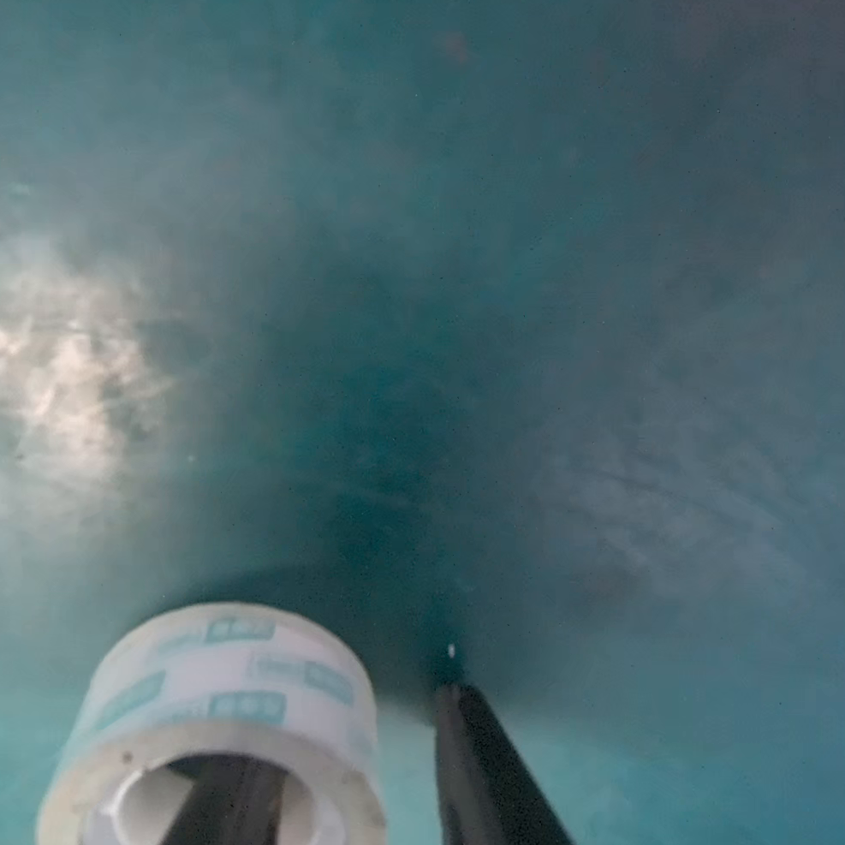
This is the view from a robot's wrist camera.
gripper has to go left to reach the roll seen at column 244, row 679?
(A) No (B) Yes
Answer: B
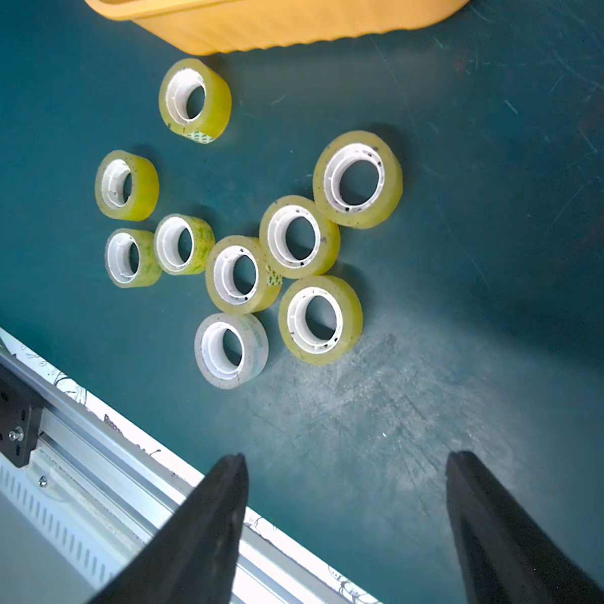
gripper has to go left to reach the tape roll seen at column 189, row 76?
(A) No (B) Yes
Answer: B
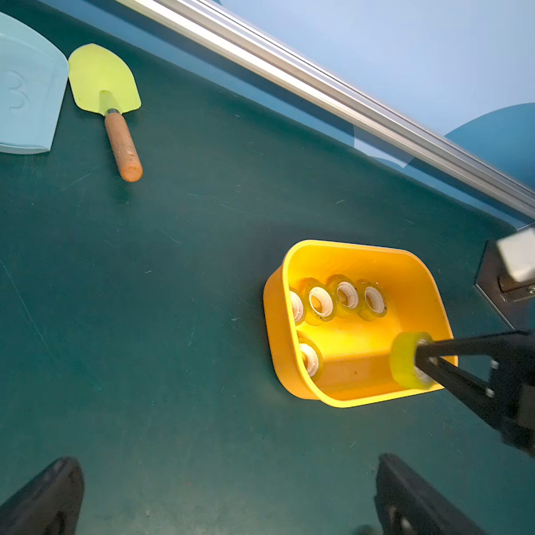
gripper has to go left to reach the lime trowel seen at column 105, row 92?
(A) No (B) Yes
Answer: B
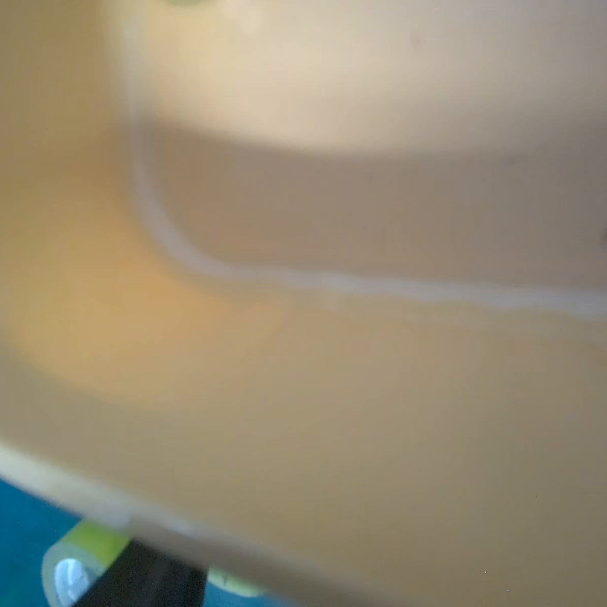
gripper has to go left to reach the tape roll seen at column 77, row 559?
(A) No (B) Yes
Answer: B
